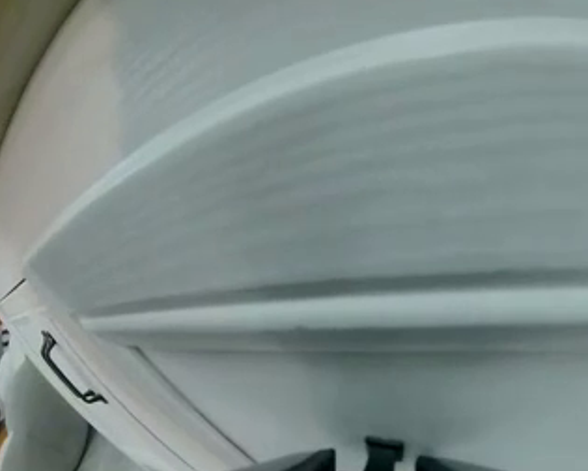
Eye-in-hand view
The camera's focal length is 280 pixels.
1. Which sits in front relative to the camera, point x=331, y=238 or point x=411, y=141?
point x=411, y=141
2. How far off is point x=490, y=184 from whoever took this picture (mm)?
59
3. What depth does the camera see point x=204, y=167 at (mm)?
98
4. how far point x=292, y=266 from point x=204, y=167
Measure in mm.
43
